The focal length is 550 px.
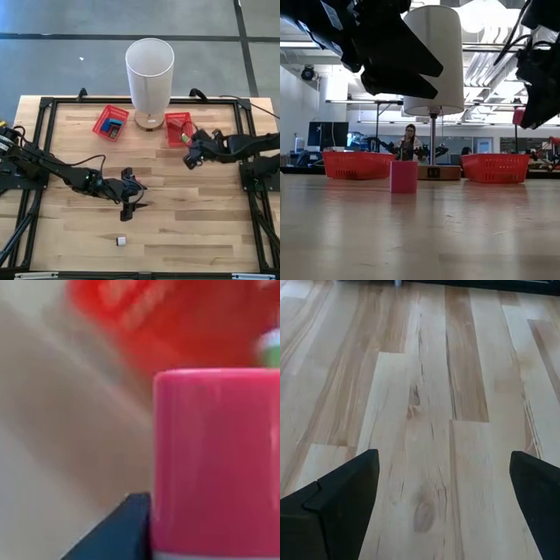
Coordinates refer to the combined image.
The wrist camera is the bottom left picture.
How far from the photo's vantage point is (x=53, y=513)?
0.215 meters

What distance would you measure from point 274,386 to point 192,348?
0.156 m

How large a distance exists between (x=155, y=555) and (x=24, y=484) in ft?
0.463

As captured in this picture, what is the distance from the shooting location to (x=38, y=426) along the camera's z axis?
22.6 cm

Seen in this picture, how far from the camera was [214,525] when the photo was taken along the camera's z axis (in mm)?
80

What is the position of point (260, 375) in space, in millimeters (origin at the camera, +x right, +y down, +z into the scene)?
(18, -7, 80)

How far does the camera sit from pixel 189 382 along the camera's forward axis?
0.082 m

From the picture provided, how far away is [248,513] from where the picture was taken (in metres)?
0.079

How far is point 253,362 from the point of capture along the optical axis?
231 mm

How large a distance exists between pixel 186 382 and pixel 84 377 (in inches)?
6.06

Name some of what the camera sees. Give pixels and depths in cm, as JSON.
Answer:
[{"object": "pink adapter", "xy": [241, 480], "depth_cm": 7.9}]

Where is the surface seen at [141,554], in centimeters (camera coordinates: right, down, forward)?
(0.0, 2.0, 8.2)

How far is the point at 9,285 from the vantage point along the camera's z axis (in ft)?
0.808

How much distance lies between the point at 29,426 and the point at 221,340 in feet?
0.288

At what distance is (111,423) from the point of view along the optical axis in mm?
226
